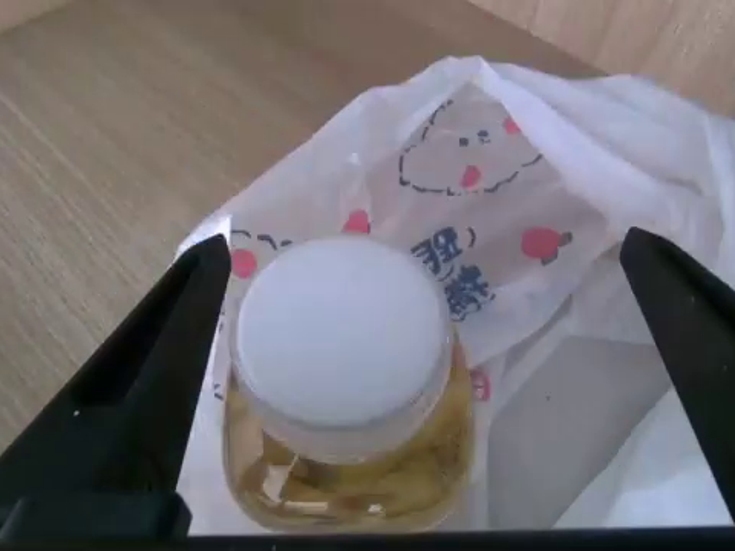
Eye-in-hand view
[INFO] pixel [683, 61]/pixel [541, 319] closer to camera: Pixel [541, 319].
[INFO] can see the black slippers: No.
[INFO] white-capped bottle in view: Yes.
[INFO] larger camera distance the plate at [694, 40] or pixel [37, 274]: Not in frame.
